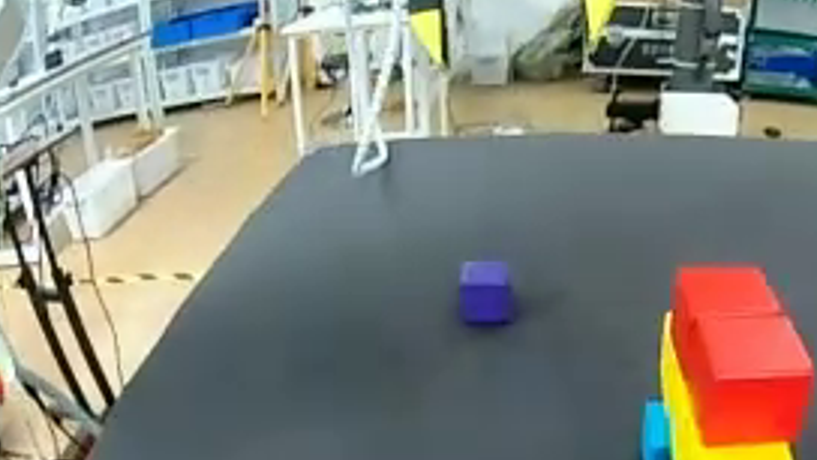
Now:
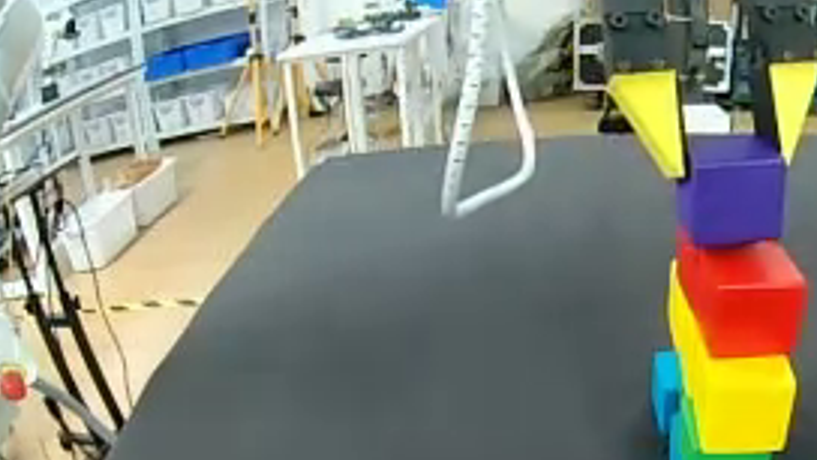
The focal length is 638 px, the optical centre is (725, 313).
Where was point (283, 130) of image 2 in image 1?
[287, 103]
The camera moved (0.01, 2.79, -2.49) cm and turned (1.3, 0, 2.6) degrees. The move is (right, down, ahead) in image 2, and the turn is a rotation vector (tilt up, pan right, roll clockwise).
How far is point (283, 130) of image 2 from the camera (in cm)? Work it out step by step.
Same point in image 1: (287, 103)
Lens distortion: too large to triangulate
Depth ≈ 328.5 cm
